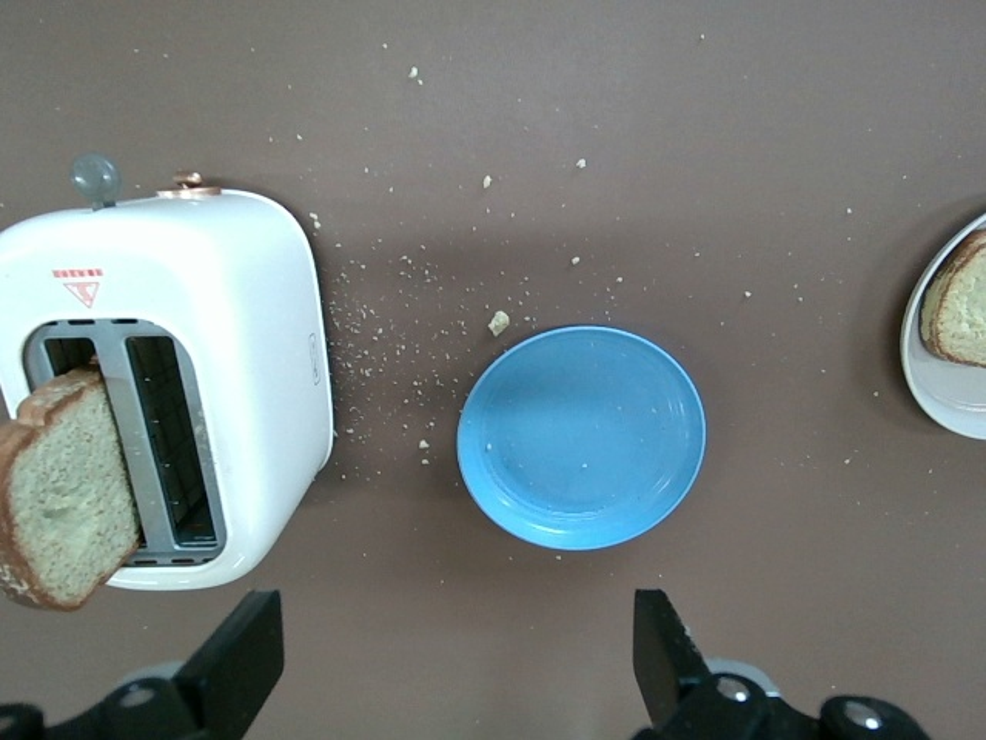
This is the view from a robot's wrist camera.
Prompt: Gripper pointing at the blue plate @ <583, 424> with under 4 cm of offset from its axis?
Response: No

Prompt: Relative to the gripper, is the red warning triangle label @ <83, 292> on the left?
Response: Yes

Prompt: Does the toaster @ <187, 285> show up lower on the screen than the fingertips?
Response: No

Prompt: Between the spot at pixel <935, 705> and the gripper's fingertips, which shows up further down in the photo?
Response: The spot at pixel <935, 705>

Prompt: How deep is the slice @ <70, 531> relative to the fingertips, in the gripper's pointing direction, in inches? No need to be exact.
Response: 5

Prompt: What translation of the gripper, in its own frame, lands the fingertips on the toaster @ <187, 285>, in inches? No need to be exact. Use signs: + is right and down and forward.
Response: -6, -4, 5

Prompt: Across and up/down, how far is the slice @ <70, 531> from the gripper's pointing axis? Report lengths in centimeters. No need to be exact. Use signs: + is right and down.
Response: -20, 3

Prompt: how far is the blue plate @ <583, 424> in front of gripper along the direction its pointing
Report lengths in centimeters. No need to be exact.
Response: 32

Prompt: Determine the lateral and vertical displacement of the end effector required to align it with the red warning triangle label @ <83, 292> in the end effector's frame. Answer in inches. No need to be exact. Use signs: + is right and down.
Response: -8, -4

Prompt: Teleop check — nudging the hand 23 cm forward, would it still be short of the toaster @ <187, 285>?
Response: No

